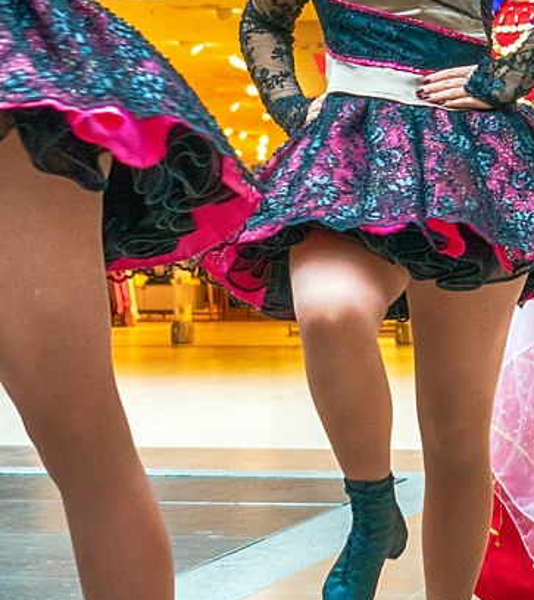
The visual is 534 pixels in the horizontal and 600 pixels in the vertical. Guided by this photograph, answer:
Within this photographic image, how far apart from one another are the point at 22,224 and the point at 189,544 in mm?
2813

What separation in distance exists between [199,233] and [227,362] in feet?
36.5

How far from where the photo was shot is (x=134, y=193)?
2345 millimetres

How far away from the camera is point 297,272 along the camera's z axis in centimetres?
281

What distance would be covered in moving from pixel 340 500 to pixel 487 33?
9.57 feet

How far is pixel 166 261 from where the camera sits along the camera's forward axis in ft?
7.97

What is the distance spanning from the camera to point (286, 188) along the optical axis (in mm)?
2841

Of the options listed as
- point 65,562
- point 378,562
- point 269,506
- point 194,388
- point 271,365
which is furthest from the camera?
point 271,365

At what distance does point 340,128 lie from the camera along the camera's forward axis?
2.89 m

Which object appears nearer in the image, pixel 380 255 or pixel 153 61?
pixel 153 61

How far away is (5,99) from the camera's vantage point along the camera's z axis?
6.51 ft

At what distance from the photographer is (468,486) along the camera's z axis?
3.05m

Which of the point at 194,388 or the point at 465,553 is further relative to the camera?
the point at 194,388

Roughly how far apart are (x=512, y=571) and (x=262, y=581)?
0.83 metres

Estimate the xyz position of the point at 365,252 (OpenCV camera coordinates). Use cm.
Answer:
(15, -7, 280)

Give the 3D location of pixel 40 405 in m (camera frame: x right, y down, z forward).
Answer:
(-0.26, 0.12, 2.16)

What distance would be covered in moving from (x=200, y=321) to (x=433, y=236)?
58.7 ft

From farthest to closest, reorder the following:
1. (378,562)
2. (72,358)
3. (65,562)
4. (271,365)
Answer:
(271,365) > (65,562) > (378,562) > (72,358)

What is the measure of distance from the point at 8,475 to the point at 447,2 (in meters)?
3.77

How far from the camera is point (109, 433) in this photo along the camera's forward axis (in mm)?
2190

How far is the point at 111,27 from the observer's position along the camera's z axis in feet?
7.04

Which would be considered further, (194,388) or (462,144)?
(194,388)

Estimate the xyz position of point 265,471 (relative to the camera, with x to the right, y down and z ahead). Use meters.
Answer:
(-0.01, 0.59, 6.57)
